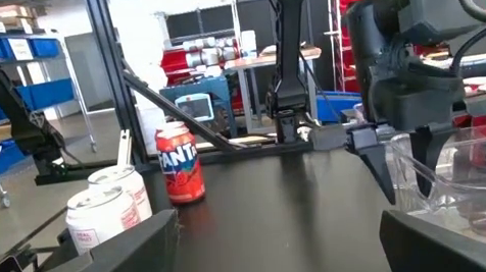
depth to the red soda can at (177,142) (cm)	54
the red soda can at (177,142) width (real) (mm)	63
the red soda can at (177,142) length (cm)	12
